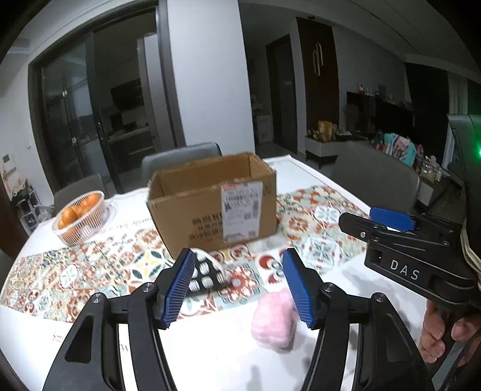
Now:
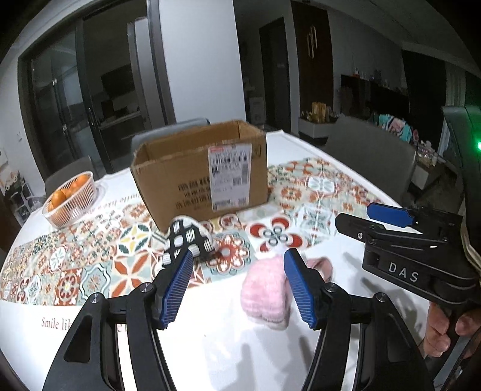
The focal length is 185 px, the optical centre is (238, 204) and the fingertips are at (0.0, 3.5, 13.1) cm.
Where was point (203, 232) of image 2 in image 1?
[217, 266]
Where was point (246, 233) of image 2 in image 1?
[255, 264]
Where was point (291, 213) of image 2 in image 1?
[298, 245]
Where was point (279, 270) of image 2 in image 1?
[285, 302]
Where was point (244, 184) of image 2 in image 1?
[255, 218]
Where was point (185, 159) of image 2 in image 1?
[200, 197]
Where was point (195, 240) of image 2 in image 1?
[209, 273]
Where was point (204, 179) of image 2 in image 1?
[217, 214]
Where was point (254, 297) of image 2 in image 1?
[263, 324]
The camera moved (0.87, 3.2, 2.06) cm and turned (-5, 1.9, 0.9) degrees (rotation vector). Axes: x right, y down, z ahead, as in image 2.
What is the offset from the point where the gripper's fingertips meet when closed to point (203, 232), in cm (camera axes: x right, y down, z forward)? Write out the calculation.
In image 1: (217, 266)
Lens distortion: too large to triangulate
Estimated depth ≈ 26.5 cm
Right of the camera = (x - centre x) × depth / focal length = (203 - 238) × 26.5 / 185 = -5.0 cm
Down from the camera = (y - centre y) × depth / focal length = (232 - 204) × 26.5 / 185 = 4.0 cm
Offset = (right, down, depth) - fingertips = (-5.0, 4.0, 26.5) - (0.0, 3.5, 13.1) = (-5.0, 0.5, 13.4) cm
If I closed now, would that point be between the fingertips? no
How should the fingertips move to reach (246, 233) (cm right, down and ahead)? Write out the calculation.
In image 1: (255, 264)
Lens distortion: too large to triangulate
Estimated depth ≈ 32.8 cm
Right of the camera = (x - centre x) × depth / focal length = (246 - 238) × 32.8 / 185 = 1.4 cm
Down from the camera = (y - centre y) × depth / focal length = (233 - 204) × 32.8 / 185 = 5.1 cm
Offset = (right, down, depth) - fingertips = (1.4, 5.1, 32.8) - (0.0, 3.5, 13.1) = (1.4, 1.6, 19.7) cm
If I closed now, would that point be between the fingertips? no
